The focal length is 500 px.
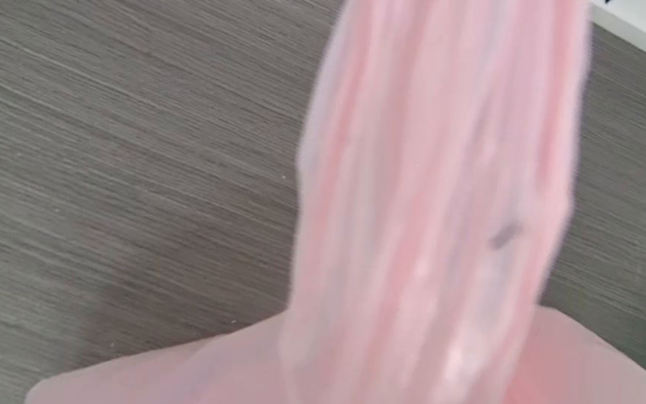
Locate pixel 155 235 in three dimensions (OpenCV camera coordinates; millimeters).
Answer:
(-99, 17, 307)

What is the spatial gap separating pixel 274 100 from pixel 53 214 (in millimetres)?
148

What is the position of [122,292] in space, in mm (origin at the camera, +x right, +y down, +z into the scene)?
(-114, 46, 298)

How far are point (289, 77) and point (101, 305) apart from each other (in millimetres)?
177

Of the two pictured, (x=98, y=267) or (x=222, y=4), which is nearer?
(x=98, y=267)

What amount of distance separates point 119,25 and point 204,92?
0.07m

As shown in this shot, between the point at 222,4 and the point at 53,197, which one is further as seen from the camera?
the point at 222,4

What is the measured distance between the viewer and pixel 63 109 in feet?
1.00

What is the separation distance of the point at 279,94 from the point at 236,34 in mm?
49

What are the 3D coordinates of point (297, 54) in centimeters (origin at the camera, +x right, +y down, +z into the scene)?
(-1.7, -9.9, 35.1)

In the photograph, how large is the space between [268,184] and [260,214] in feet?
0.06

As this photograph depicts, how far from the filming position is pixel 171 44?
0.33 meters

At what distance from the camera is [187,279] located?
0.31 m

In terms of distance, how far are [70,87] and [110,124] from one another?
32 mm

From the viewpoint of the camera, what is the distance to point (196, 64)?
33.2cm

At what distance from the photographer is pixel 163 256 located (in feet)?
1.01

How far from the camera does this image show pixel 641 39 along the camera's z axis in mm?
441

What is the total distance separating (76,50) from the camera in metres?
0.31

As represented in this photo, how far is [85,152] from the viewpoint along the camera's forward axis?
1.002ft

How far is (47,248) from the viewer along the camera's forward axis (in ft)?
0.96
